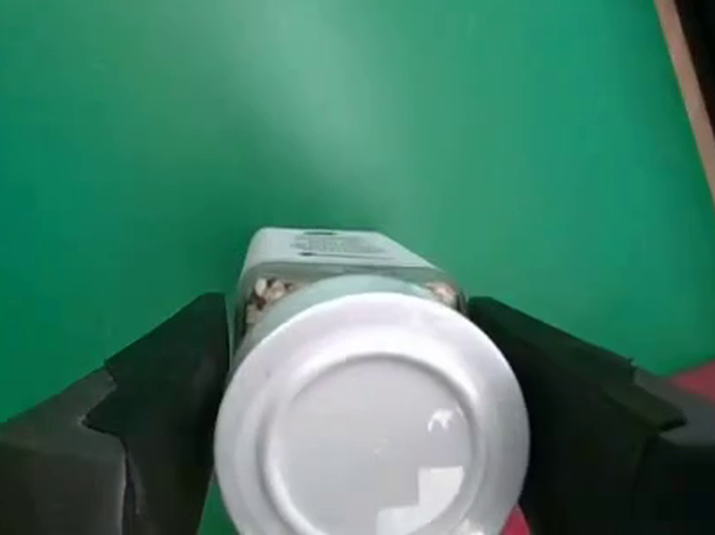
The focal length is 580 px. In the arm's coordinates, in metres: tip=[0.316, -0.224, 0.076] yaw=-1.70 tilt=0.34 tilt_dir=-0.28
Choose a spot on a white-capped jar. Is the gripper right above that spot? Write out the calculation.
White-capped jar: pixel (373, 426)
Going straight down, the gripper lands at: (353, 318)
Error right in the image ≈ -0.003 m
Error up in the image ≈ -0.007 m
Image right, in the arm's axes = (cos(yaw), sin(yaw)) = (cos(-1.70), sin(-1.70)) = (-0.129, -0.992)
Image up, in the arm's axes = (-sin(yaw), cos(yaw)) = (0.992, -0.129)
Move = error right * image right + error up * image up = -0.003 * (-0.129, -0.992) + (-0.007) * (0.992, -0.129) = (-0.007, 0.004) m
Target = tip + move = (0.316, -0.224) + (-0.007, 0.004) = (0.309, -0.220) m
Distance to move = sqrt((-0.007)^2 + 0.004^2) = 0.008 m
Lined up (within 0.02 m)? 0.008 < 0.02, so yes
